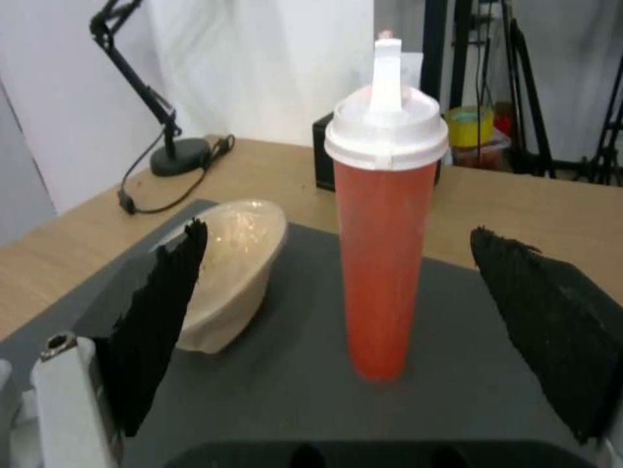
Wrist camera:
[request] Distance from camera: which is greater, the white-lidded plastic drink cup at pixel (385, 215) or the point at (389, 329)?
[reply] Looks like the point at (389, 329).
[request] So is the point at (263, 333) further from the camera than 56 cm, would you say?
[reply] no
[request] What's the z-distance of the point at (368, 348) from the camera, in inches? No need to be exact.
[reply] Close to 11 in.
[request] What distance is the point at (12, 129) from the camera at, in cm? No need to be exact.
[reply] The point at (12, 129) sits about 88 cm away.
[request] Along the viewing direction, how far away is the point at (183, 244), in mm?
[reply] About 99 mm from the camera.
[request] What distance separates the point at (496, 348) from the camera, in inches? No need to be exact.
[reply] About 12 in.
